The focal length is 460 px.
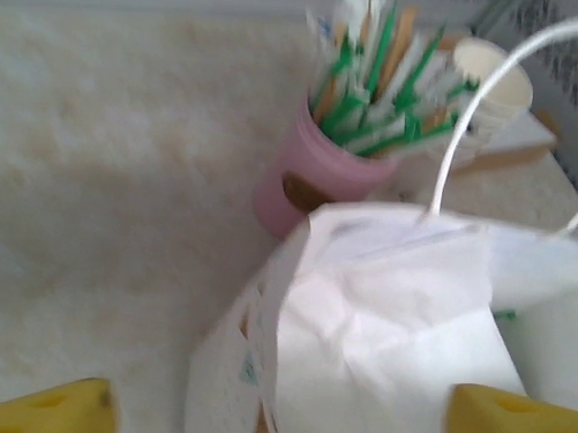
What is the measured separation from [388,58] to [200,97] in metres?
0.25

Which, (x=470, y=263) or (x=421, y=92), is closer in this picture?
(x=470, y=263)

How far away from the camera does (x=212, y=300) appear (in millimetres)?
431

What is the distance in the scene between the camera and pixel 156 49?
1.870ft

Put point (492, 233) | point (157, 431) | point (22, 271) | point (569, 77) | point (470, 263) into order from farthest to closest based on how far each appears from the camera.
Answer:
point (569, 77) → point (22, 271) → point (157, 431) → point (470, 263) → point (492, 233)

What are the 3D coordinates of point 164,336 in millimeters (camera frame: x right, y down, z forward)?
(-111, 107, 398)

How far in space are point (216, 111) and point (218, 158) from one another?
71 mm

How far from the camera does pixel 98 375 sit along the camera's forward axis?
0.36 metres

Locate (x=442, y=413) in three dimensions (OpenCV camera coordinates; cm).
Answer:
(9.7, 12.5, 28.3)

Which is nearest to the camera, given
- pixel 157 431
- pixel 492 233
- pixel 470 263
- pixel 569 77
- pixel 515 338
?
pixel 492 233

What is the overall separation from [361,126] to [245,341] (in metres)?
0.20

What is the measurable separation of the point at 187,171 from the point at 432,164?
26.5cm

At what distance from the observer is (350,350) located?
0.29 metres

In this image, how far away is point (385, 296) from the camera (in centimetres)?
26.5

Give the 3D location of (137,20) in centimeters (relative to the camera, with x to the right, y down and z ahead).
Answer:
(-19.3, -25.1, 58.5)

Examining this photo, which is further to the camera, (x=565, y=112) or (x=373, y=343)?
(x=565, y=112)

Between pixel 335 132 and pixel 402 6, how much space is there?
0.56 meters

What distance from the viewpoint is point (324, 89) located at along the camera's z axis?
33.6 cm

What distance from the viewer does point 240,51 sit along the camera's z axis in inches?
24.45

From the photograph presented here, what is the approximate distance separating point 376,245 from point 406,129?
0.13 metres

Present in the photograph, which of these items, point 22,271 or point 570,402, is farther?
point 22,271

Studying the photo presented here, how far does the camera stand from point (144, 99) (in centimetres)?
52.5

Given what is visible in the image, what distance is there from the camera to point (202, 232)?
46.4cm
